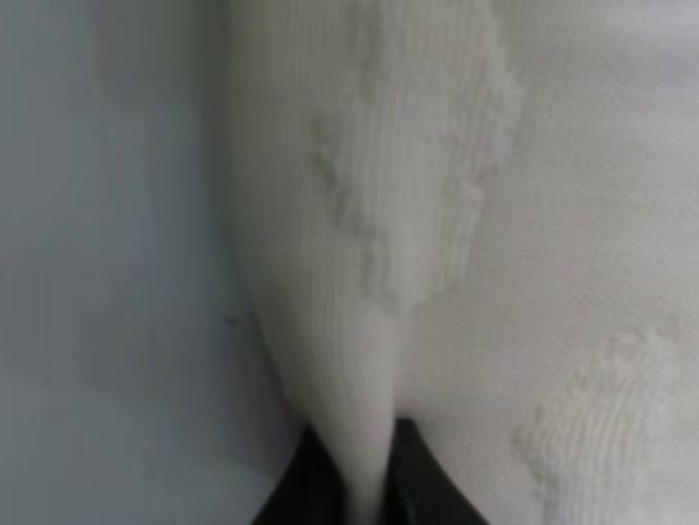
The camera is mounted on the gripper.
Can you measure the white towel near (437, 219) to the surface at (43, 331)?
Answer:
71 millimetres
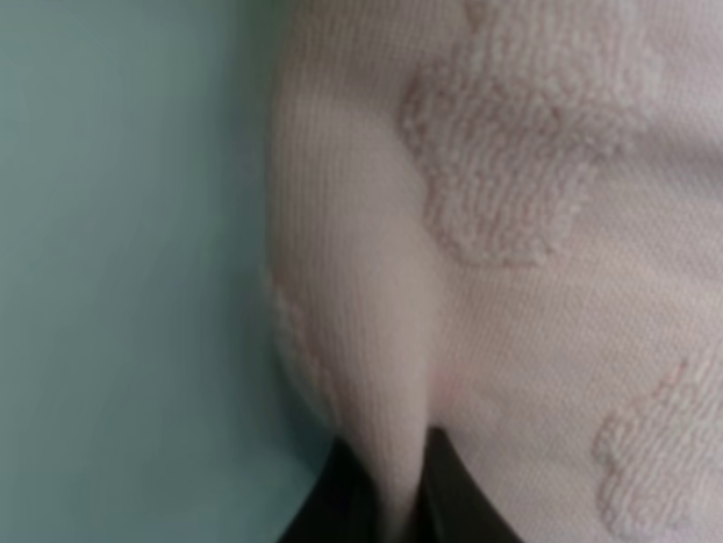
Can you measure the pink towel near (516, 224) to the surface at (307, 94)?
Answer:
35 millimetres
